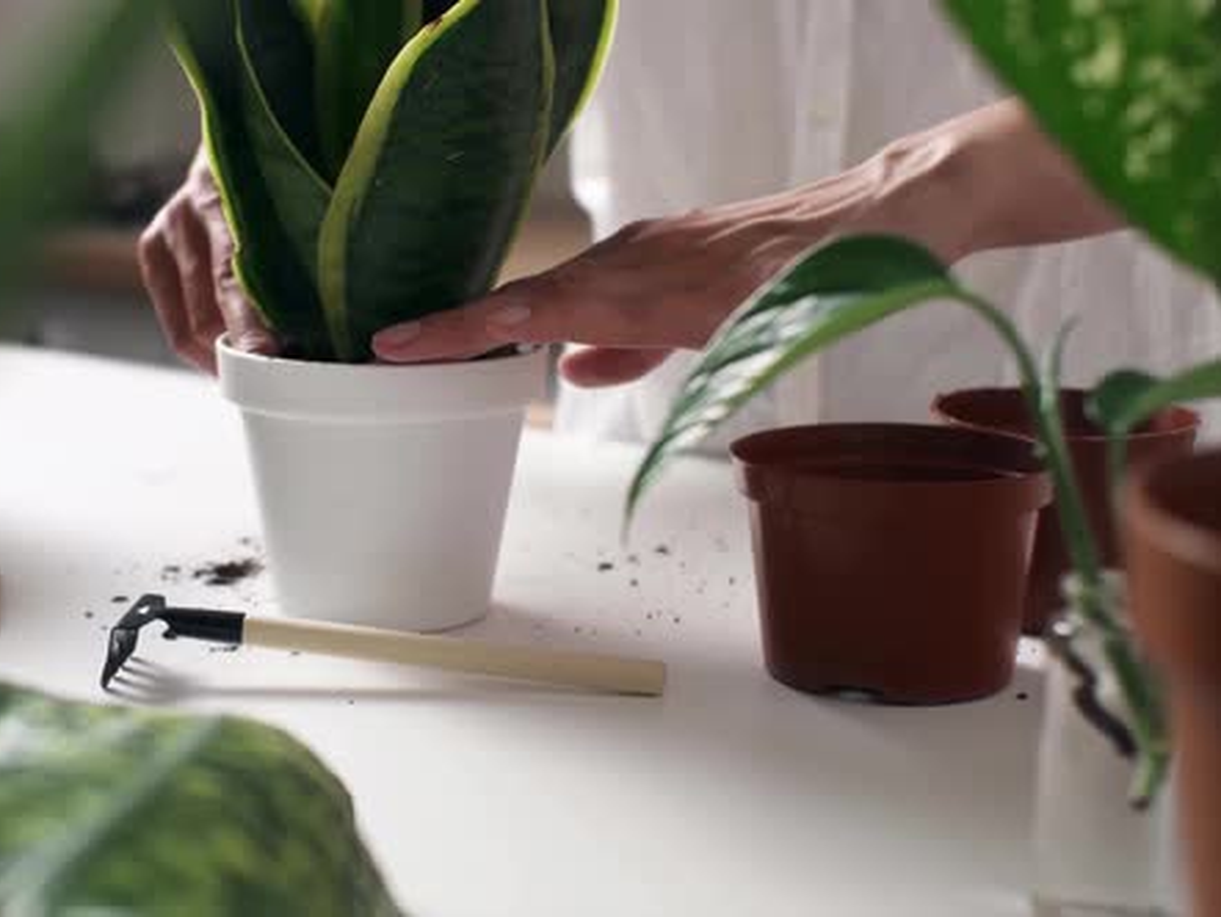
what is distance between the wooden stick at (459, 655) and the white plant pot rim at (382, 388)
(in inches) 3.8
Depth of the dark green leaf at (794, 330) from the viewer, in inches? 26.2
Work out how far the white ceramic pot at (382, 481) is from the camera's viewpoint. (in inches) 38.1
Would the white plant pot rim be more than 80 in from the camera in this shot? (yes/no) no
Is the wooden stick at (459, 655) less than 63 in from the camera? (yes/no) yes
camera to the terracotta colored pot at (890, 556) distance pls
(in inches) 34.9
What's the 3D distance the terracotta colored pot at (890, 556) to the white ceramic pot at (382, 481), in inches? 7.3
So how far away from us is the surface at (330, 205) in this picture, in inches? 37.0
